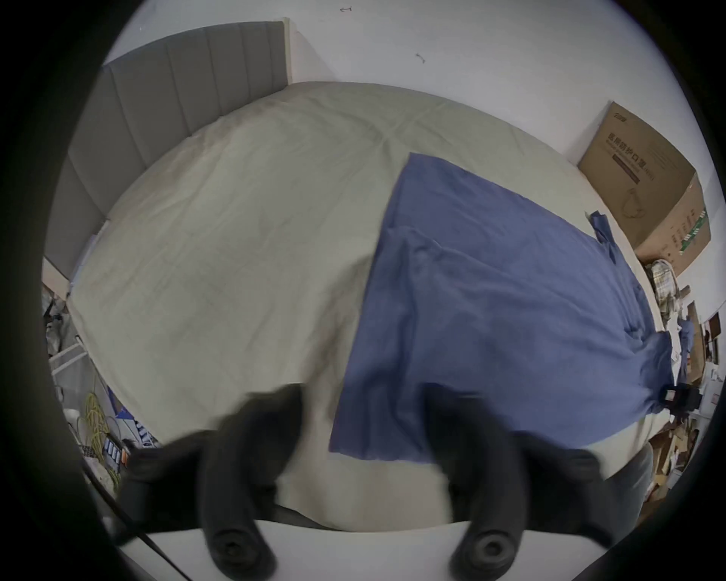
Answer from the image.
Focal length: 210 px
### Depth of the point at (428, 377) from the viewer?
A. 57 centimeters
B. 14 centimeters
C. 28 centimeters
B. 14 centimeters

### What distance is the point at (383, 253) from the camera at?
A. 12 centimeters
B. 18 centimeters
B. 18 centimeters

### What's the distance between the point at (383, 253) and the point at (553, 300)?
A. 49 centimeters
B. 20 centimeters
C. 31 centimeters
B. 20 centimeters

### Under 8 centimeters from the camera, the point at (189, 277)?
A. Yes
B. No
B. No

